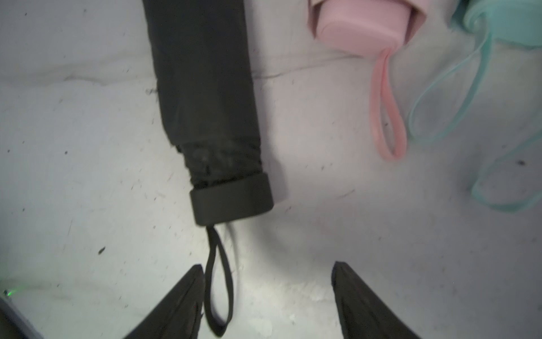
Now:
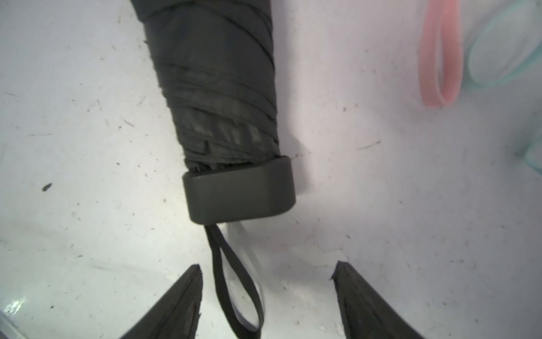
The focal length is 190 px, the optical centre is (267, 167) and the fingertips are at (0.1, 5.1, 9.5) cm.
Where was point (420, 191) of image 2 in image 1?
[394, 227]
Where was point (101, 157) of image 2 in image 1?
[141, 223]
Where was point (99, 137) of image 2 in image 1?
[140, 208]
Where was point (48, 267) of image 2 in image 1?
[102, 318]
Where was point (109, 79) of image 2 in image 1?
[147, 163]
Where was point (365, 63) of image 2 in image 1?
[333, 132]
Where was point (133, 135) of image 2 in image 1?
[165, 204]
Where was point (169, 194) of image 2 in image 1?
[194, 248]
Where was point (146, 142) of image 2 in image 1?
[175, 208]
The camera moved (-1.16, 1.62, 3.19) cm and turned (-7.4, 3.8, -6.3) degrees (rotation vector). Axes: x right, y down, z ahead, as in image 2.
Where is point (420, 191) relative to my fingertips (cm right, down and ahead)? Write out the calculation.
Same point in image 1: (394, 227)
Lens distortion: small
Corrected for the turn = (394, 227) rotated by (7.4, -3.8, 6.3) degrees = (367, 211)
Parallax in x = 367 - 420 = -53 px
Pixels from centre = 367 - 267 = 100 px
Depth = (focal length · move right - pixels from centre · move ahead) / parallax = (190 · (-1.16) - 100 · 3.19) / (-53) = (-220.4 - 319) / (-53) = -539.4 / (-53) = 10.2 cm
Right of the camera = (x - centre x) · depth / focal length = (420 - 267) · 10.2 / 190 = 8.2 cm
Down from the camera = (y - centre y) · depth / focal length = (191 - 167) · 10.2 / 190 = 1.3 cm
Offset = (right, down, depth) - fingertips = (8.2, 1.3, 10.2) - (0.1, 5.1, 9.5) = (8.1, -3.8, 0.7) cm
Would the fingertips close on that exact spot? no
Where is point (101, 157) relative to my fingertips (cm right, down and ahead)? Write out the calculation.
Same point in image 1: (141, 223)
Lens distortion: small, but non-square pixels can throw off triangulation
Estimated depth ≈ 11.7 cm
Right of the camera = (x - centre x) · depth / focal length = (101 - 267) · 11.7 / 190 = -10.2 cm
Down from the camera = (y - centre y) · depth / focal length = (157 - 167) · 11.7 / 190 = -0.6 cm
Offset = (right, down, depth) - fingertips = (-10.2, -0.6, 11.7) - (0.1, 5.1, 9.5) = (-10.3, -5.7, 2.2) cm
Would the fingertips close on that exact spot? no
